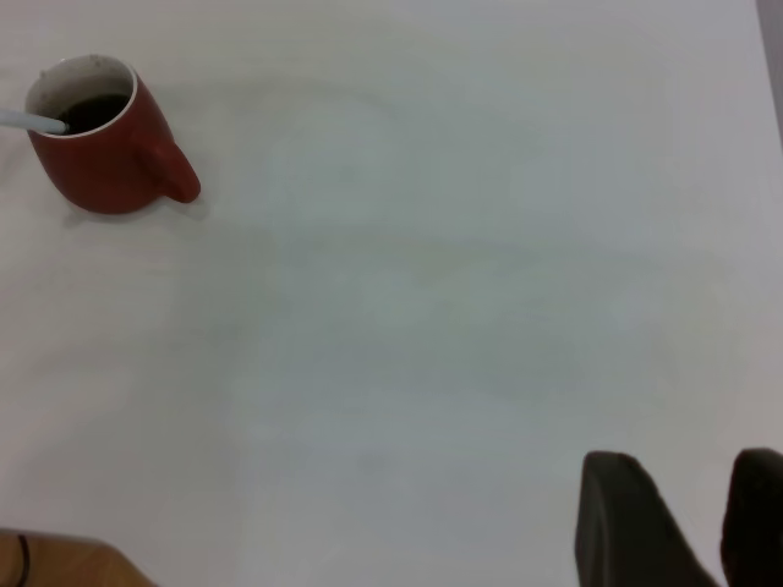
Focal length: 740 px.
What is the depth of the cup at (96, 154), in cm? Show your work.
Real size ≈ 10.0 cm
Edges: (57, 189), (155, 103)
Apparent size = √((155 - 57)² + (189 - 103)²) = 130 px
Distance from the camera = focal length × real size / apparent size = 740 × 10.0 / 130 = 56.9 cm
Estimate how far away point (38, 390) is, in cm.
50.9
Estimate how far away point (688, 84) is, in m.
0.636
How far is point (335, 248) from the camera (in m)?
0.561
